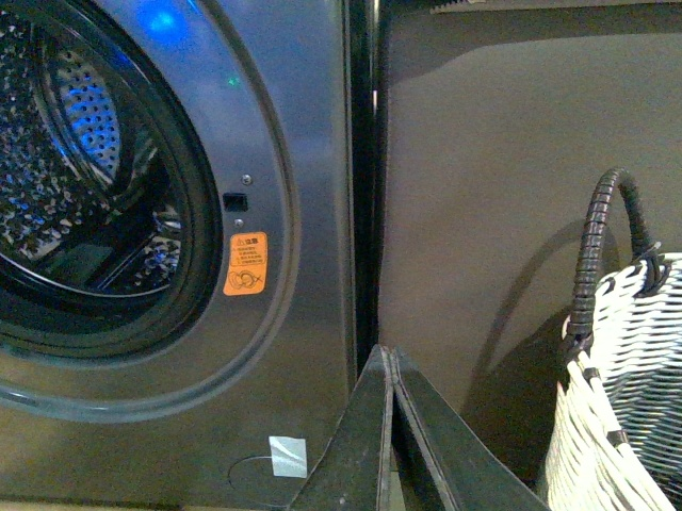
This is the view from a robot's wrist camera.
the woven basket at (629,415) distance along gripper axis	0.212 meters
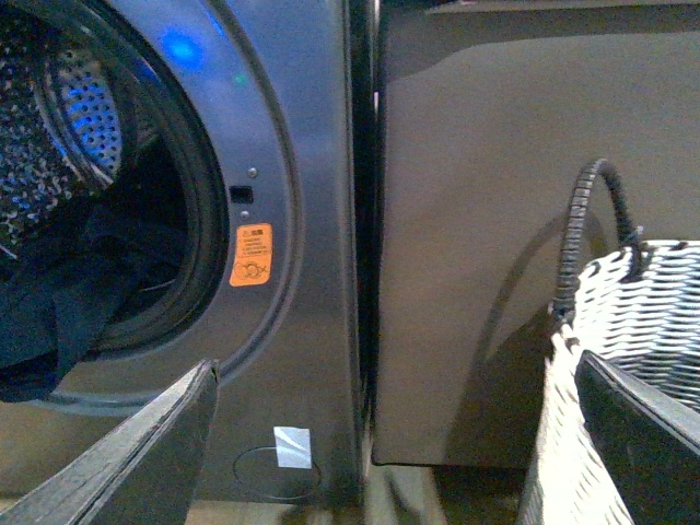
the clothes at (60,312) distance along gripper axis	0.247 meters
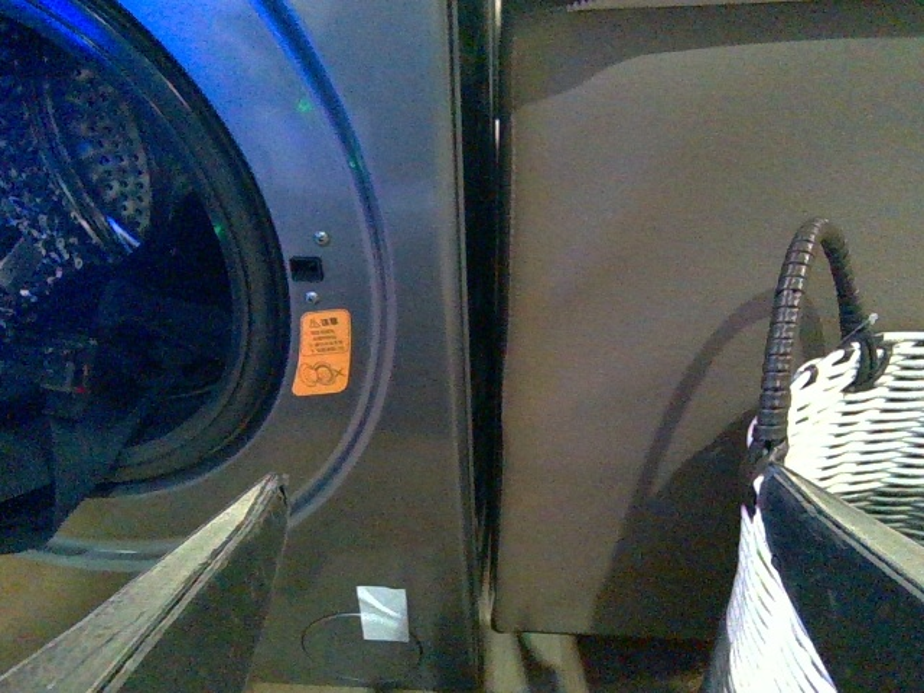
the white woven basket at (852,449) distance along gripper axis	0.207 meters
